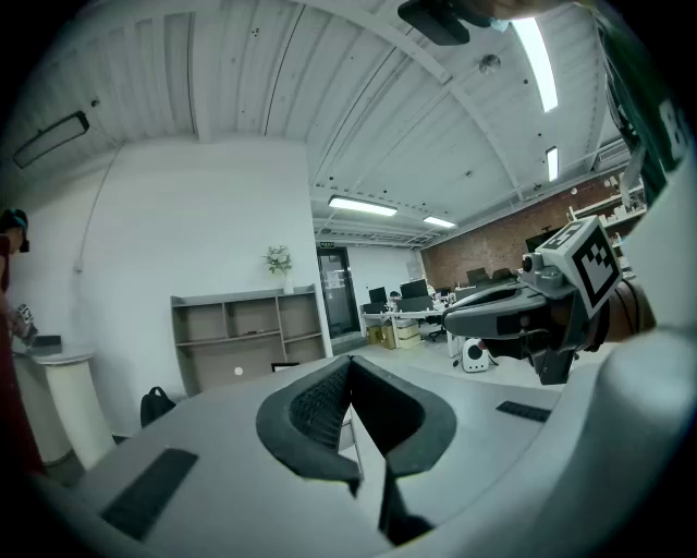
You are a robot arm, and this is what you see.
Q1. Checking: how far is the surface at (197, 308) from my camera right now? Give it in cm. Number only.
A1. 81.5

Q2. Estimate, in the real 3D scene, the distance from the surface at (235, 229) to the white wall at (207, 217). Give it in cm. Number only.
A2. 24.4

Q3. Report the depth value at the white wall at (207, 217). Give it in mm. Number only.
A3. 942

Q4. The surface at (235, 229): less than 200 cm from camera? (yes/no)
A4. Yes

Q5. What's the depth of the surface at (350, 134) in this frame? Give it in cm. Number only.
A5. 158.0

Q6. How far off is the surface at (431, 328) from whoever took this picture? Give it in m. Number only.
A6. 3.903

